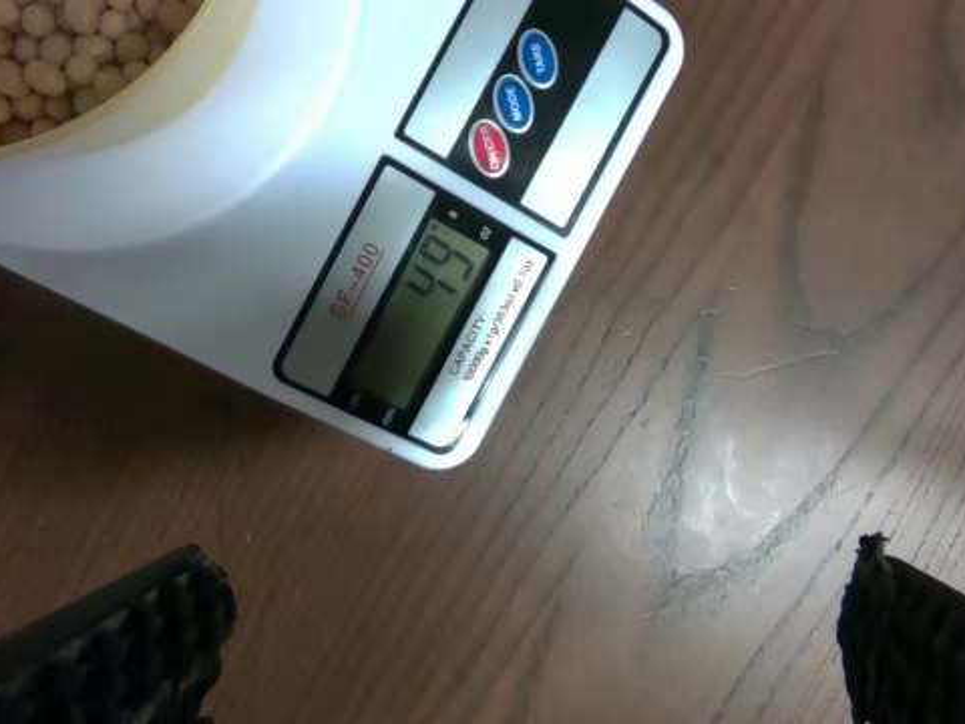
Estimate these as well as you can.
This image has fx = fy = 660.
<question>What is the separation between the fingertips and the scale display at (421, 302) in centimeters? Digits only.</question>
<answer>10.9</answer>
